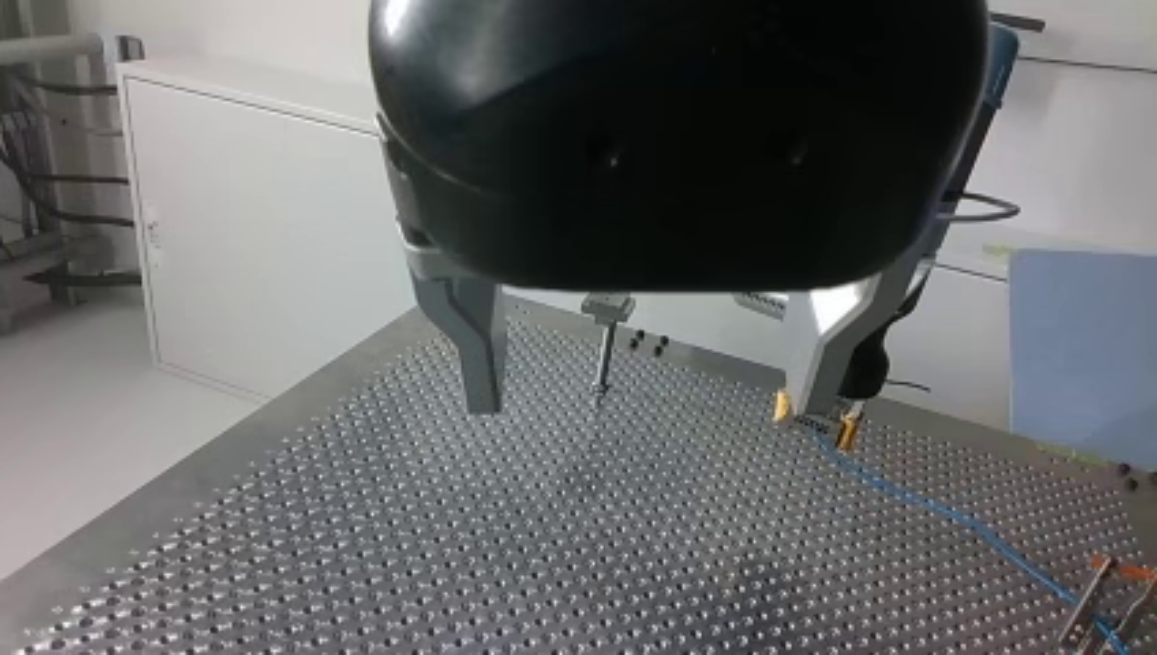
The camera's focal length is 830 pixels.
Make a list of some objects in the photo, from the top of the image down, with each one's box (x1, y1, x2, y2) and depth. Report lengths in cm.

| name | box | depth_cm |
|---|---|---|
| silver metal post | [0, 33, 104, 66] | 188.3 |
| white cabinet | [123, 63, 415, 398] | 170.1 |
| blue panel | [1010, 251, 1157, 469] | 113.1 |
| silver metal post | [595, 322, 617, 396] | 83.4 |

